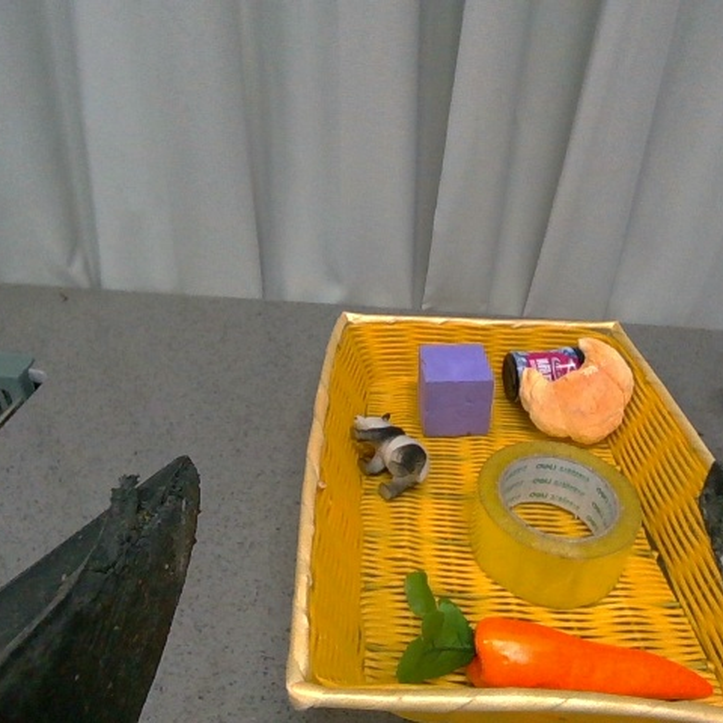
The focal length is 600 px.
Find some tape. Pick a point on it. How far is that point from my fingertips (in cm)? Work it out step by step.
Where the fingertips would meet: pixel (450, 480), depth: about 10.2 cm
Tape: pixel (556, 571), depth: about 36.7 cm
Ahead = object depth - fingertip depth = 36.7 - 10.2 = 26.5 cm
Right of the fingertips: about 9.2 cm
Down from the fingertips: about 10.5 cm
Total distance = sqrt(ahead^2 + right^2 + down^2) = sqrt(26.5^2 + 9.2^2 + 10.5^2) = 30.0 cm
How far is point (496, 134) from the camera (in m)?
0.610
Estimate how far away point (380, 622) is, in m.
0.370
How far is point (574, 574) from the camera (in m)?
0.367
